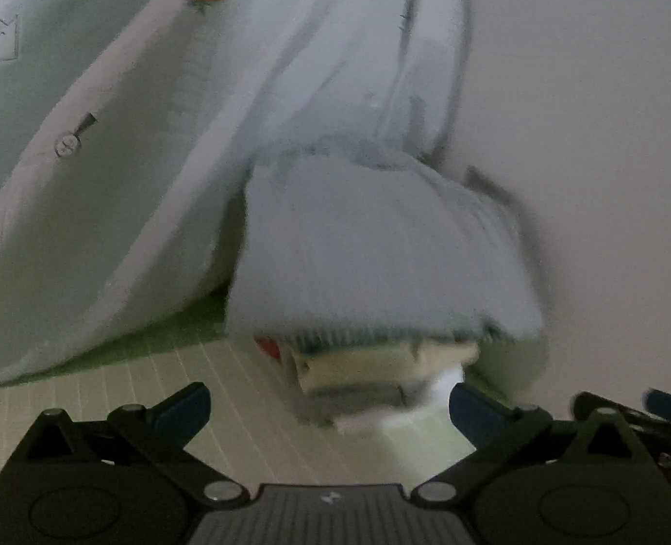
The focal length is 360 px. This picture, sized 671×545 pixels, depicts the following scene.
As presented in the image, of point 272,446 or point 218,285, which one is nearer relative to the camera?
point 272,446

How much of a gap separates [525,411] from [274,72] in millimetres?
435

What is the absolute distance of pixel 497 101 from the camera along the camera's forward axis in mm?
411

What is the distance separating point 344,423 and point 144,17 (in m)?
0.536

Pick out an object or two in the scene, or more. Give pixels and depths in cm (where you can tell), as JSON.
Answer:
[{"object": "hanging sheet", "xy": [112, 141], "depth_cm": 33.8}, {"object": "worktop", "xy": [88, 413]}, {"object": "folded grey garment", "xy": [378, 248]}]

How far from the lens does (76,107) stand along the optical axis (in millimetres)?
298

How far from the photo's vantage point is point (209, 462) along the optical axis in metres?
0.365

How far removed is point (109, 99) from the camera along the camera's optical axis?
0.315 meters

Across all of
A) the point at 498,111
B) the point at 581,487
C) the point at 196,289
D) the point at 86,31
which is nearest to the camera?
the point at 581,487

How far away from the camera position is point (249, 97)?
395 mm

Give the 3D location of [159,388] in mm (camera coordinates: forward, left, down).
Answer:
(450, 245, 156)

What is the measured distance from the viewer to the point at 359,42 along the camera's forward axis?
1.386 feet

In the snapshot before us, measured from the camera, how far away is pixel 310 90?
426 millimetres

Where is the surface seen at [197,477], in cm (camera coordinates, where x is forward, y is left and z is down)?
(6.1, 2.8, 4.0)

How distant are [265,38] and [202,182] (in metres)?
0.193

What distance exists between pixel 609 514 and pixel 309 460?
1.333 ft

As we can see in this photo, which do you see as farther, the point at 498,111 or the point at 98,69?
the point at 498,111

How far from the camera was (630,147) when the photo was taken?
10.74 inches
